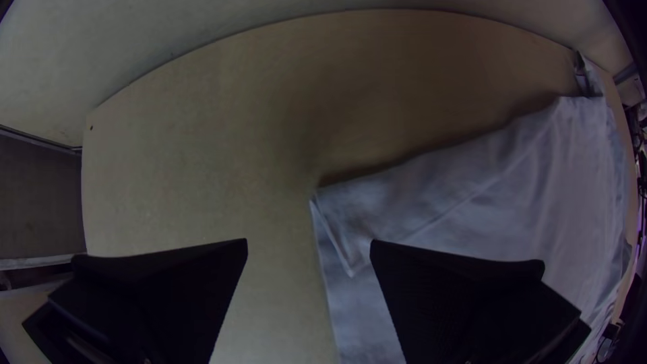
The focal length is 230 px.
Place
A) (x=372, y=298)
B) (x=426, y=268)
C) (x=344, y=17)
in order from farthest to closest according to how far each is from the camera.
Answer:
(x=344, y=17)
(x=372, y=298)
(x=426, y=268)

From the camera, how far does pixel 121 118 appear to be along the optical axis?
0.625ft

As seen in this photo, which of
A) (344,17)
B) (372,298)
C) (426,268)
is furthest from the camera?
(344,17)

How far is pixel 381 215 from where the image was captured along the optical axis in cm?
15.3

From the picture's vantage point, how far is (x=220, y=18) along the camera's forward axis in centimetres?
16.7

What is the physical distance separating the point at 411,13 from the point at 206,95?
8.38 inches

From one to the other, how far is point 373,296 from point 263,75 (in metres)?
0.190

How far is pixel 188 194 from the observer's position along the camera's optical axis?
0.169m

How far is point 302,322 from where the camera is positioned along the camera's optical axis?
153mm

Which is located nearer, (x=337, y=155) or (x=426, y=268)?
(x=426, y=268)

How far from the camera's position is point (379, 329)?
0.483 ft

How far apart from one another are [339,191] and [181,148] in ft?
0.438

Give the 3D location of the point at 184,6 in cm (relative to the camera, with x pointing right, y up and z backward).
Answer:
(-10.9, 15.7, -13.6)

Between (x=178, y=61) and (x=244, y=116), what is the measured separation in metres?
0.112

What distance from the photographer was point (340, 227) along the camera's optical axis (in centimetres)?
15.5

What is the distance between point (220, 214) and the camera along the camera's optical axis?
165 mm

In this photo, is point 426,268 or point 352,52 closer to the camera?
point 426,268

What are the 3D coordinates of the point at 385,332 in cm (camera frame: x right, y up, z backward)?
(5.9, -11.4, -14.6)

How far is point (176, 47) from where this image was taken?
0.604 feet

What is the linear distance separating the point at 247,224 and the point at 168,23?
0.200 m

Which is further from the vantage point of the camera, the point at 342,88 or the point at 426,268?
the point at 342,88

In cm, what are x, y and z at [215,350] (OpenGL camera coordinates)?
(-8.3, -14.9, -15.7)

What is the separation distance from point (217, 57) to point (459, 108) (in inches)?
8.55
